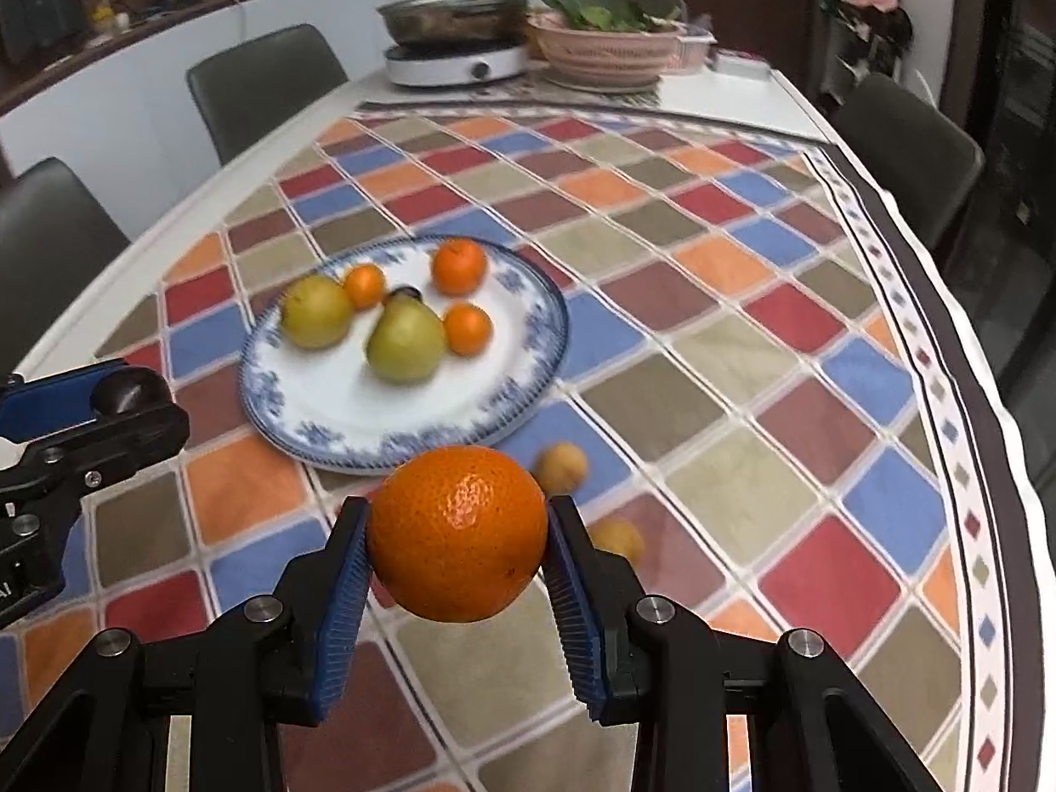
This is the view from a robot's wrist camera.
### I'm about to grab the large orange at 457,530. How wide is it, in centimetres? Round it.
4 cm.

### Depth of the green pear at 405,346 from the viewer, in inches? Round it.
12 in.

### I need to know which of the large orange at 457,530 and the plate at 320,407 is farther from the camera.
The plate.

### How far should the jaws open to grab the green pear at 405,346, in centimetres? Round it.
4 cm.

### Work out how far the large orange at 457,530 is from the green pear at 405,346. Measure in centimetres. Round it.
20 cm.

